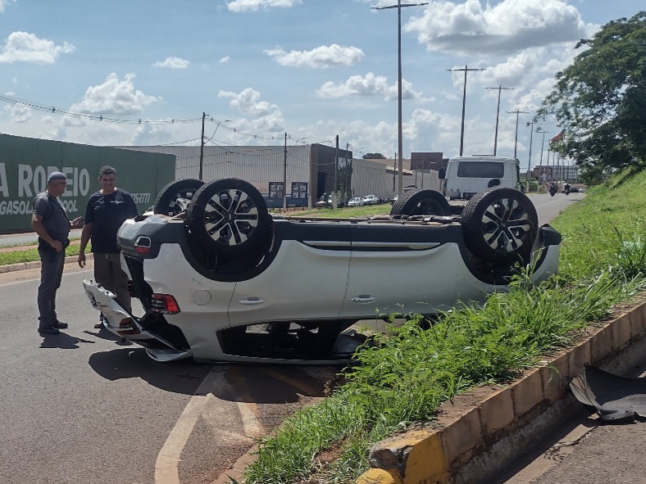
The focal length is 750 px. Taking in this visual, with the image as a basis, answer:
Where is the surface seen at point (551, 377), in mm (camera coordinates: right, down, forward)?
(1398, 833, 4582)

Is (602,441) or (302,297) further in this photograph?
(302,297)

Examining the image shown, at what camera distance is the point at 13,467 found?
4.49 metres

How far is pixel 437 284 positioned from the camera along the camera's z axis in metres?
6.83

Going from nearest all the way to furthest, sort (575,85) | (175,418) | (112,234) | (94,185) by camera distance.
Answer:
(175,418) < (112,234) < (94,185) < (575,85)

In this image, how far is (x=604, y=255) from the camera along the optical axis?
750 cm

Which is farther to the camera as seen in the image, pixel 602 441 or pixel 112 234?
pixel 112 234

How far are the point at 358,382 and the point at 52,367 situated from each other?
11.1ft

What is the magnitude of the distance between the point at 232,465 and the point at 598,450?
83.2 inches

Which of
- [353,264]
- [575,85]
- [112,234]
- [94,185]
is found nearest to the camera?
[353,264]

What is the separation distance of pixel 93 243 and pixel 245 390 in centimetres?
296

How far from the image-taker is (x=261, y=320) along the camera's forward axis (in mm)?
6368

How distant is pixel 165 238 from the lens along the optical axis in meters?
6.10

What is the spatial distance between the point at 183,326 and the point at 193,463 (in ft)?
6.04

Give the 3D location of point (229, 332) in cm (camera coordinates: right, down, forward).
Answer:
(-80, 78, 642)

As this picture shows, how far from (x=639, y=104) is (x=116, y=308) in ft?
108

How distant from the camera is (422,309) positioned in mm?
6785

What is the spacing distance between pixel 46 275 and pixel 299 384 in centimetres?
352

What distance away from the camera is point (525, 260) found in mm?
7218

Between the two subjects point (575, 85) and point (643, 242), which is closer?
point (643, 242)

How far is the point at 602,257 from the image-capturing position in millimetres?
7445

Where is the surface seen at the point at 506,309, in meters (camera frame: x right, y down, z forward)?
(1.34, 0.50, 5.49)

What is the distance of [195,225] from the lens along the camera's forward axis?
19.9ft
